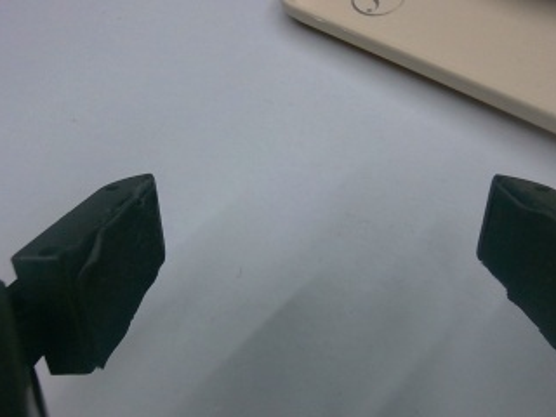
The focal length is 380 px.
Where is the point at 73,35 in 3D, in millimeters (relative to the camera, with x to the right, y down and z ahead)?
(-136, -116, 257)

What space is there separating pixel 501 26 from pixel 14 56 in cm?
29.2

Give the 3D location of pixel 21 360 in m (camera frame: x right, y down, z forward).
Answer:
(-0.036, 0.021, 0.054)

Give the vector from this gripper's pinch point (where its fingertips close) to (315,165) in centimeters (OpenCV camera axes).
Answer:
(0.6, -1.3, 4.7)

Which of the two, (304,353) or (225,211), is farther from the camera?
(225,211)

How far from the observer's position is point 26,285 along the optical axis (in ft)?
0.216

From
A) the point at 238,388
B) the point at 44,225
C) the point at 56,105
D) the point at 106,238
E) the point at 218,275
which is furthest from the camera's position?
the point at 56,105

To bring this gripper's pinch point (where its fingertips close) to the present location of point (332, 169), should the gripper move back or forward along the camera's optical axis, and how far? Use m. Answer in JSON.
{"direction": "forward", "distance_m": 0.045}

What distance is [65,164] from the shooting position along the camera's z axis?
0.186 m

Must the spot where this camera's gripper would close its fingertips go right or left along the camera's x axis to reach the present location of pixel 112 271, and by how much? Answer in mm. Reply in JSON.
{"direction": "left", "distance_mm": 42}

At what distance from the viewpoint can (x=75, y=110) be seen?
209 millimetres

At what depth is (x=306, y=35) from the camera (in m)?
0.205

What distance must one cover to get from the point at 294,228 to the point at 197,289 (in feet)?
0.134

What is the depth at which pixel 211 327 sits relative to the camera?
0.413 ft

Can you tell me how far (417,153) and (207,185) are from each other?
0.286ft

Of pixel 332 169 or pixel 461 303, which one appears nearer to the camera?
pixel 461 303

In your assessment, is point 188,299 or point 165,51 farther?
point 165,51

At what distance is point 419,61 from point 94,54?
19.3 centimetres

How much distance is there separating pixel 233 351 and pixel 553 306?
0.287 feet

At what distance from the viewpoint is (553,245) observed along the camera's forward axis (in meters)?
0.072

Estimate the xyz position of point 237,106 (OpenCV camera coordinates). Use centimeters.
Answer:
(-2.0, -4.9, 18.4)

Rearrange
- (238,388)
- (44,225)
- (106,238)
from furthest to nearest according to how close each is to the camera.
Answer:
1. (44,225)
2. (238,388)
3. (106,238)

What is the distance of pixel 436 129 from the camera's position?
15.3 cm

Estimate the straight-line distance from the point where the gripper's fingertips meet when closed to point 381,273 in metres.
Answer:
0.040

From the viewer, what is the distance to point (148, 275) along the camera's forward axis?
89 millimetres

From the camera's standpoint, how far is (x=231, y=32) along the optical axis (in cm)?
22.2

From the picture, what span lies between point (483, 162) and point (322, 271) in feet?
0.247
